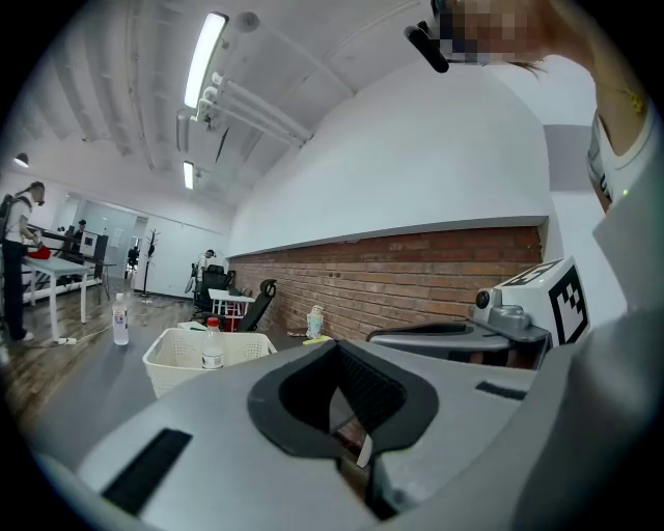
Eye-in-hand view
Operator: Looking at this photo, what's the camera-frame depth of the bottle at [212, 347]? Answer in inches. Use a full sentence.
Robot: The estimated depth of the bottle at [212, 347] from the camera is 14 inches.
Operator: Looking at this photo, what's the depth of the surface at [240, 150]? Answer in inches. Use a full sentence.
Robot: The estimated depth of the surface at [240, 150] from the camera is 91 inches.
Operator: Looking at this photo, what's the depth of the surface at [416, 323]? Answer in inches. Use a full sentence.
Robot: The estimated depth of the surface at [416, 323] from the camera is 26 inches.
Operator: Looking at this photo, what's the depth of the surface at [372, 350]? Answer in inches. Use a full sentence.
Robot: The estimated depth of the surface at [372, 350] from the camera is 4 inches.
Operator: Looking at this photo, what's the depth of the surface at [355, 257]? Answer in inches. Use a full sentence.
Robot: The estimated depth of the surface at [355, 257] from the camera is 40 inches.
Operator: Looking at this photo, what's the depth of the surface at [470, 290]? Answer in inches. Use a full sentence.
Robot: The estimated depth of the surface at [470, 290] from the camera is 21 inches.
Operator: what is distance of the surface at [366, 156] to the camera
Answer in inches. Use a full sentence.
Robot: The range from the camera to the surface at [366, 156] is 36 inches.
